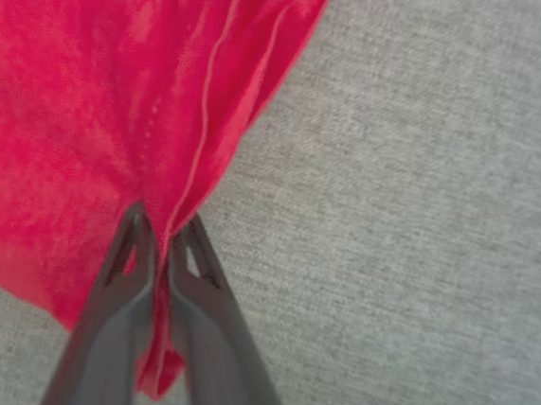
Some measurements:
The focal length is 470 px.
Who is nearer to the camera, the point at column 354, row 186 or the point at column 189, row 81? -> the point at column 189, row 81
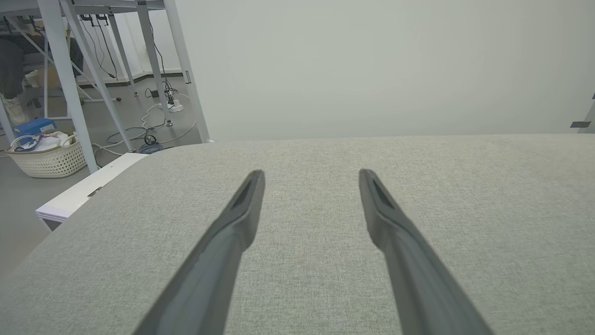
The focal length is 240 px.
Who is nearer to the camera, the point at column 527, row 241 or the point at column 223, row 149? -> the point at column 527, row 241
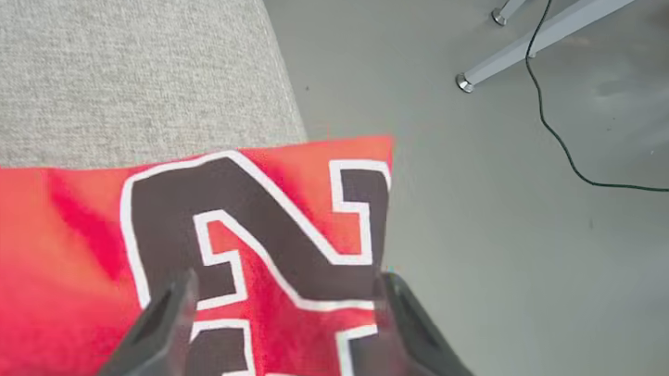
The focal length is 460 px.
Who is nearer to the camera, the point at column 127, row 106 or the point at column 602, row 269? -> the point at column 127, row 106
